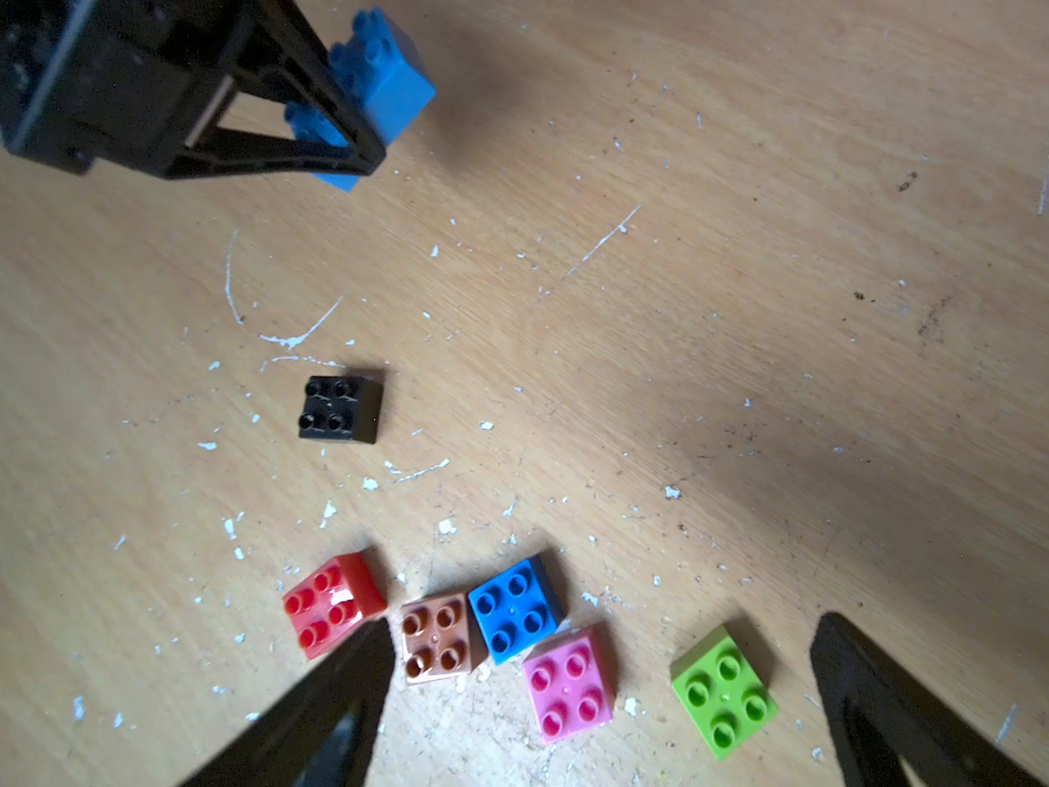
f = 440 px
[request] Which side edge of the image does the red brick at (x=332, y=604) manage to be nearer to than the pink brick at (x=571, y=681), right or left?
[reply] left
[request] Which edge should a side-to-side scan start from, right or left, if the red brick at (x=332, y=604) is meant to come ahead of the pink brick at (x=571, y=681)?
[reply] left
